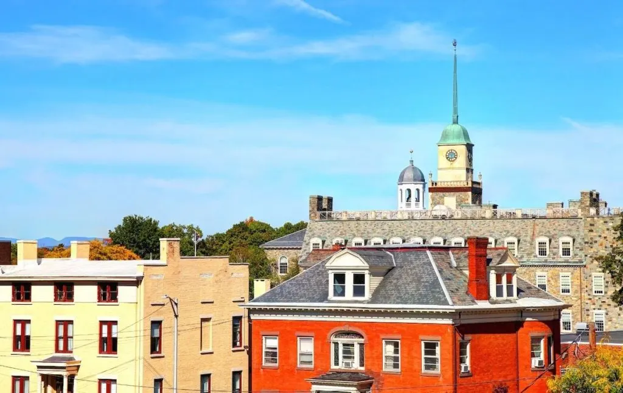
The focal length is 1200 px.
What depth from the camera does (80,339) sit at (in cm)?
7294

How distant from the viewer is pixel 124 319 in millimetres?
72000

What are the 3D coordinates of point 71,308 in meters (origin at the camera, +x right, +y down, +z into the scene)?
(-14.66, 6.85, 73.38)

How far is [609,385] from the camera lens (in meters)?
61.7

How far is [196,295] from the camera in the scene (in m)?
75.9

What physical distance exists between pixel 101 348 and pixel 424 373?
21.0 meters

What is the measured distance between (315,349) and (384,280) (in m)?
5.35

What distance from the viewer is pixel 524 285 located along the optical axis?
71.1 metres

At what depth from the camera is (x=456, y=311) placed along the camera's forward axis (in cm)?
6172

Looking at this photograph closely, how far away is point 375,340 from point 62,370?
20.4 meters

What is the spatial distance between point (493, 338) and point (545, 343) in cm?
454

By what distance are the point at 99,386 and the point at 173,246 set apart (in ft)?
31.6

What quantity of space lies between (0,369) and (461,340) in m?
30.2

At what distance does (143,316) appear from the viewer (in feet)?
235

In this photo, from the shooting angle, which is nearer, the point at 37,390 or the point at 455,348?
the point at 455,348

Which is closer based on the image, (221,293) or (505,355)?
(505,355)

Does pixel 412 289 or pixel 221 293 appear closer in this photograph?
pixel 412 289

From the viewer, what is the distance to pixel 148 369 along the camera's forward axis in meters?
71.8

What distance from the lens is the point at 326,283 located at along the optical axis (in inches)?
2665

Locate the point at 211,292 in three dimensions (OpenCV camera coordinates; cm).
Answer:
(-641, 614, 7700)

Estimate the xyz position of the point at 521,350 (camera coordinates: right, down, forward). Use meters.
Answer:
(11.63, 8.56, 66.69)
